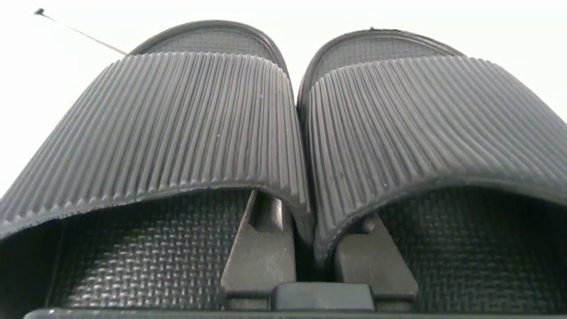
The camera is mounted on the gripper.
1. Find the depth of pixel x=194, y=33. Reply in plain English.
The depth is 143 mm.
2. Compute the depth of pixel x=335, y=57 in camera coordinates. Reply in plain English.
Estimated at 133 mm.
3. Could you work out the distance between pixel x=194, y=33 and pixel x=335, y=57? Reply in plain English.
About 70 mm, straight-line.
